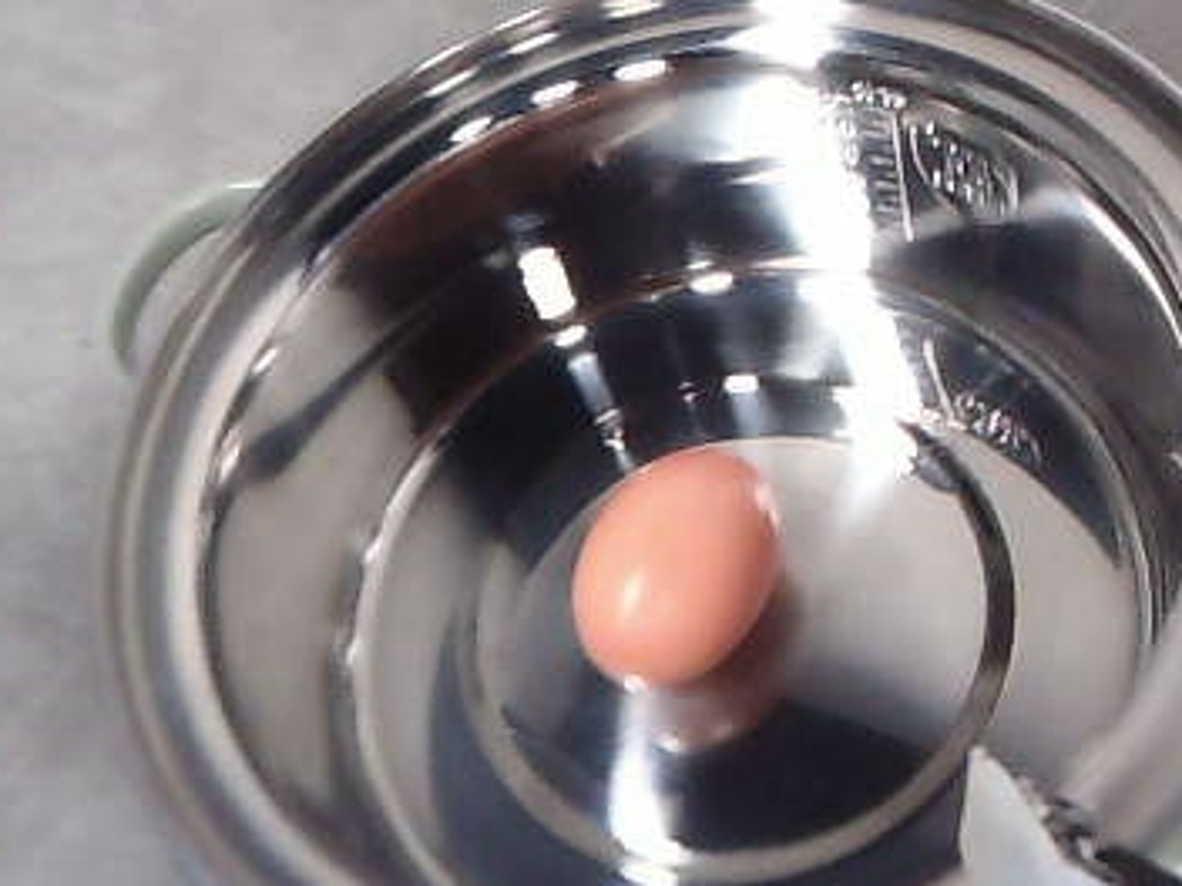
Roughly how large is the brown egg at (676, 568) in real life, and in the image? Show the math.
True size: about 5.7 cm
Edges: (606, 674), (746, 464)
Apparent size = sqrt((746 - 606)^2 + (674 - 464)^2) = 252 px
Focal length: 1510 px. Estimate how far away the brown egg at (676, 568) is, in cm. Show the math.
Distance from the camera = focal length * true size / apparent size = 1510 * 5.7 / 252 = 34.2 cm
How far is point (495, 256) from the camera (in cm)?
38.0
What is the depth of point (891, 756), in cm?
35.5
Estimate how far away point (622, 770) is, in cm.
37.8
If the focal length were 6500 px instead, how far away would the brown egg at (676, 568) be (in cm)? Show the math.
Distance from the camera = focal length * true size / apparent size = 6500 * 5.7 / 252 = 147.0 cm
